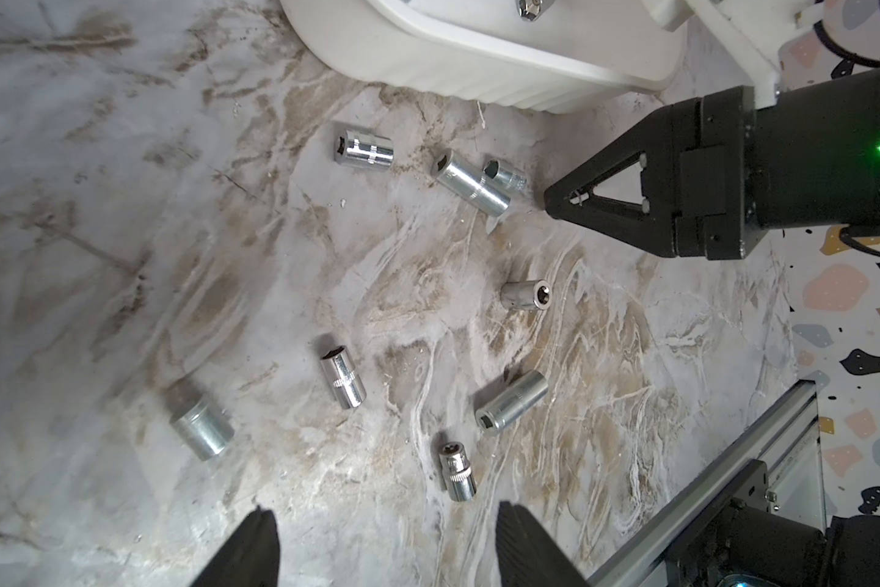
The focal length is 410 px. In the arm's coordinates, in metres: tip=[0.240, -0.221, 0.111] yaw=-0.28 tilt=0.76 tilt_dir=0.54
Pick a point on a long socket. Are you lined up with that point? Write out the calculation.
Long socket: at (471, 190)
Going straight down, the gripper lands at: (266, 432)
Error right in the image ≈ 0.106 m
Error up in the image ≈ 0.112 m
Image right, in the arm's axes = (cos(yaw), sin(yaw)) = (cos(-0.28), sin(-0.28)) = (0.961, -0.276)
Image up, in the arm's axes = (-sin(yaw), cos(yaw)) = (0.276, 0.961)
Move = error right * image right + error up * image up = 0.106 * (0.961, -0.276) + 0.112 * (0.276, 0.961) = (0.133, 0.078) m
Goal = tip + move = (0.240, -0.221) + (0.133, 0.078) = (0.373, -0.143) m
Length of the move = sqrt(0.133^2 + 0.078^2) = 0.154 m
Lined up (within 0.02 m)? 0.154 >= 0.02, so no
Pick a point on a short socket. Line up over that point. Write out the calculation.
Short socket: at (505, 175)
Going straight down, the gripper lands at: (266, 432)
Error right in the image ≈ 0.132 m
Error up in the image ≈ 0.124 m
Image right, in the arm's axes = (cos(yaw), sin(yaw)) = (cos(-0.28), sin(-0.28)) = (0.961, -0.276)
Image up, in the arm's axes = (-sin(yaw), cos(yaw)) = (0.276, 0.961)
Move = error right * image right + error up * image up = 0.132 * (0.961, -0.276) + 0.124 * (0.276, 0.961) = (0.161, 0.083) m
Goal = tip + move = (0.240, -0.221) + (0.161, 0.083) = (0.401, -0.138) m
Length of the move = sqrt(0.161^2 + 0.083^2) = 0.181 m
Lined up already (within 0.02 m)? 0.181 >= 0.02, so no
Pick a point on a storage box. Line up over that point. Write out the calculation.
Storage box: at (445, 60)
Going straight down, the gripper lands at: (266, 432)
Error right in the image ≈ 0.056 m
Error up in the image ≈ 0.146 m
Image right, in the arm's axes = (cos(yaw), sin(yaw)) = (cos(-0.28), sin(-0.28)) = (0.961, -0.276)
Image up, in the arm's axes = (-sin(yaw), cos(yaw)) = (0.276, 0.961)
Move = error right * image right + error up * image up = 0.056 * (0.961, -0.276) + 0.146 * (0.276, 0.961) = (0.094, 0.125) m
Goal = tip + move = (0.240, -0.221) + (0.094, 0.125) = (0.334, -0.096) m
Length of the move = sqrt(0.094^2 + 0.125^2) = 0.156 m
Lined up already (within 0.02 m)? 0.156 >= 0.02, so no
